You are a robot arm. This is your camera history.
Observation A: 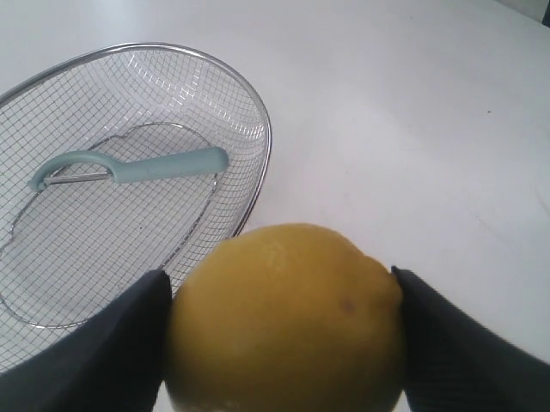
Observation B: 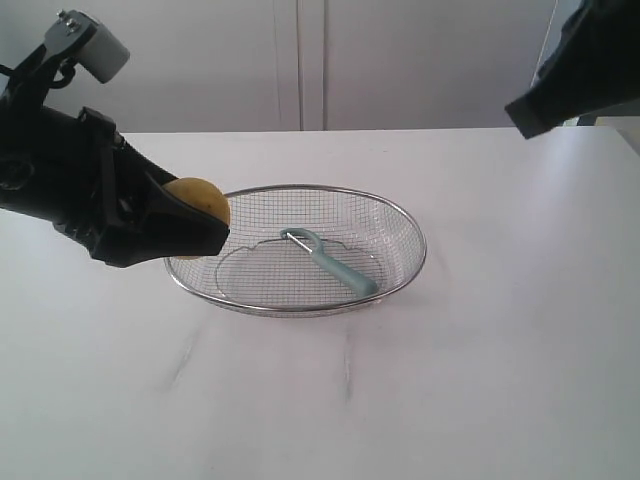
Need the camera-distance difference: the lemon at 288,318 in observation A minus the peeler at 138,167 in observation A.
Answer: -28.6 cm.
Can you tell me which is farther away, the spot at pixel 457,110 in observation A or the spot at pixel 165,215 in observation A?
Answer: The spot at pixel 457,110 in observation A.
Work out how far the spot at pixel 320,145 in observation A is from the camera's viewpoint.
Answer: 43.2 cm.
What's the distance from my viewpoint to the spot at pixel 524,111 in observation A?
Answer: 50.1 cm.
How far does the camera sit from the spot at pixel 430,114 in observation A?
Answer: 47.6 cm.
